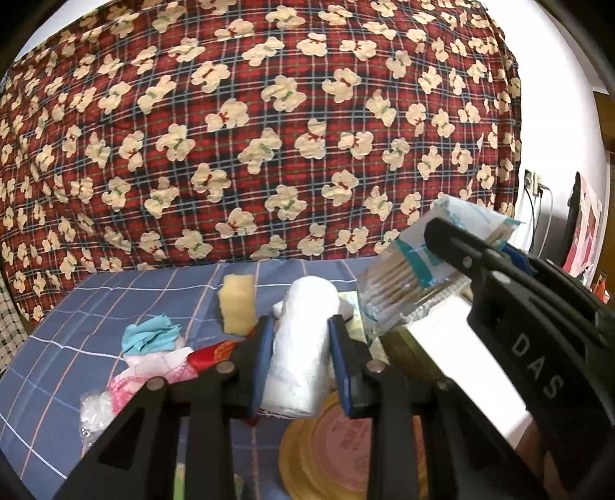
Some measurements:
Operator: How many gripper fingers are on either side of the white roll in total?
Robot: Two
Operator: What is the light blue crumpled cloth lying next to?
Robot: The light blue cloth is lying next to a crumpled pink item.
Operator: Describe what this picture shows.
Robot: A black gripper is at a white rolled cloth above a table with a blue checked covering and various small items, in front of a red plaid floral curtain.
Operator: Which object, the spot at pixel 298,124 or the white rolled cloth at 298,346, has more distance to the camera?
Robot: Looks like the spot at pixel 298,124.
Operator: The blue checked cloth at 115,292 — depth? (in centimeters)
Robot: Roughly 35.2 centimeters from the viewpoint.
